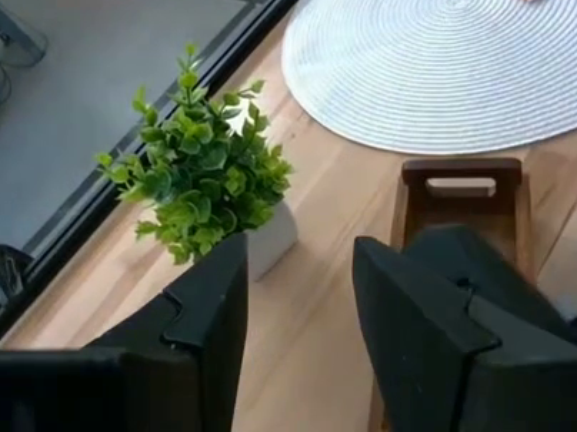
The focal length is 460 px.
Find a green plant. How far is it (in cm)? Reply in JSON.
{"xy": [199, 176], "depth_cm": 29.0}
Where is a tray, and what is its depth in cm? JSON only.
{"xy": [463, 197], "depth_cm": 31.8}
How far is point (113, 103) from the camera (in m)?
2.299
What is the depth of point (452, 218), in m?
0.329
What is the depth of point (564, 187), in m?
0.313
